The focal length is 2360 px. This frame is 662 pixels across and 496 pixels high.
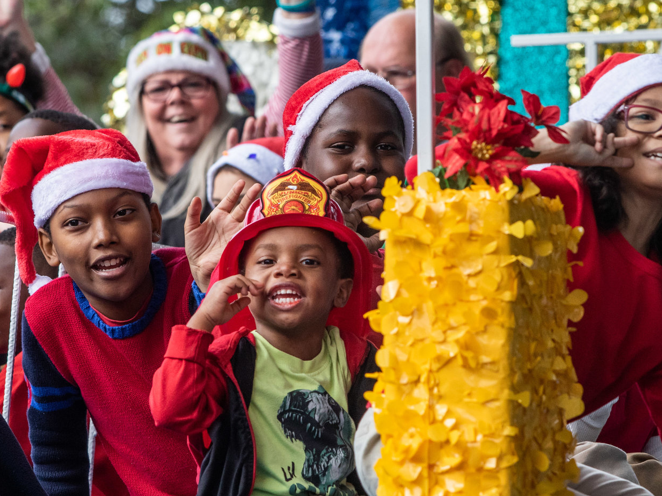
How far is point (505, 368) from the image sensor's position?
3.79m

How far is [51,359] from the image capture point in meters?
5.62

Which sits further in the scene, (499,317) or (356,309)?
(356,309)

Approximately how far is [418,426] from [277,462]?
3.33ft

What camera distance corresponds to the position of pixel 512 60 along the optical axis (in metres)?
11.6

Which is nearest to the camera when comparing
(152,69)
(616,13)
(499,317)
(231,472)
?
(499,317)

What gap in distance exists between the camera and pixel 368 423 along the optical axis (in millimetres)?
4388

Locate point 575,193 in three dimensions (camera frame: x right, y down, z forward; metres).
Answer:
(0.52, -0.11, 4.99)

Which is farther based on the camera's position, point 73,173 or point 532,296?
point 73,173

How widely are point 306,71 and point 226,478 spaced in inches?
153

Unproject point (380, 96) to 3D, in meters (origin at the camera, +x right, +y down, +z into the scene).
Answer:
(0.13, -0.40, 6.27)

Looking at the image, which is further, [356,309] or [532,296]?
[356,309]

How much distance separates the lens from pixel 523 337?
13.0ft

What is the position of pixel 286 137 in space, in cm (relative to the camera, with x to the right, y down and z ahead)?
(-13, -32, 680)

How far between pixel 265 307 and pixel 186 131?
4.00 meters

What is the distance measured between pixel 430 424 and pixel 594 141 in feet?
3.61

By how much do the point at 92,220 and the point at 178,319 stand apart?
324 mm

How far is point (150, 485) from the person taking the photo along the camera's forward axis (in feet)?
18.5

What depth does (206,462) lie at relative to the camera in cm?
486

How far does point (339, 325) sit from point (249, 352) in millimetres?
701

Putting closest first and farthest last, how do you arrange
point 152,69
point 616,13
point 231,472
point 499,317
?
point 499,317 < point 231,472 < point 152,69 < point 616,13

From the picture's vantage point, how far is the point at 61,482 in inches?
225

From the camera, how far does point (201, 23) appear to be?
12.6 m
